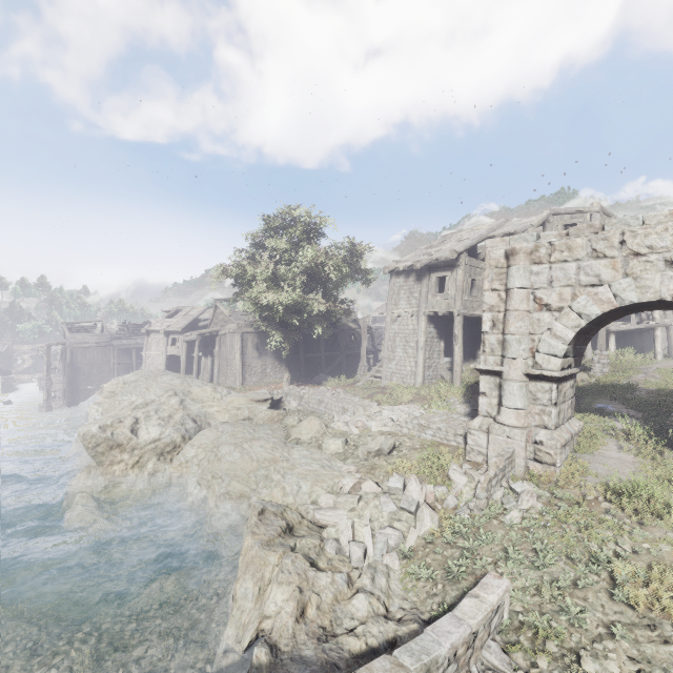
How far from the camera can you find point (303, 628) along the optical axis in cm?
498

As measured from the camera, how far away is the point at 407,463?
32.8 ft

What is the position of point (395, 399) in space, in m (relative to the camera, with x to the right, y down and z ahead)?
(3.09, 3.25, 17.50)

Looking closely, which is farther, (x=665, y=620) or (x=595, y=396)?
(x=595, y=396)

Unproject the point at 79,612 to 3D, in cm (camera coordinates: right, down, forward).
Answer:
(-607, 651, 794)

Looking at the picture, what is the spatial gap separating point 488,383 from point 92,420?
27470mm

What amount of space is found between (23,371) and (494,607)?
339 feet

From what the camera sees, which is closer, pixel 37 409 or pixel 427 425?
pixel 427 425

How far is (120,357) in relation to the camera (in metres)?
50.6

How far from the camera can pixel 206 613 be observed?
7.11 metres

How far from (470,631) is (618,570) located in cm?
335

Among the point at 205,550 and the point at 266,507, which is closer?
the point at 266,507

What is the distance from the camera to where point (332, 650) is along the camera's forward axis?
4.70 m

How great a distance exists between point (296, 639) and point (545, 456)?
7157 millimetres

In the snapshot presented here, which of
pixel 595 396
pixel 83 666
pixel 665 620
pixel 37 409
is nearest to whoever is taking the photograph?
pixel 665 620

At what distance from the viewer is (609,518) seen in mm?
6816

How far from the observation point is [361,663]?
185 inches

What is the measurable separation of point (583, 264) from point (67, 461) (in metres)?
22.2

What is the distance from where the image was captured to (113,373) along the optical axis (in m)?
49.9

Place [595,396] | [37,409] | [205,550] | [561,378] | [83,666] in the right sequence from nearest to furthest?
[83,666] → [561,378] → [205,550] → [595,396] → [37,409]

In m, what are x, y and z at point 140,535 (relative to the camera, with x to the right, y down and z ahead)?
(-6.30, 6.40, 10.80)

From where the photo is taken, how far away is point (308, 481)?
9.55m

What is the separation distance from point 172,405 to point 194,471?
16.0 ft
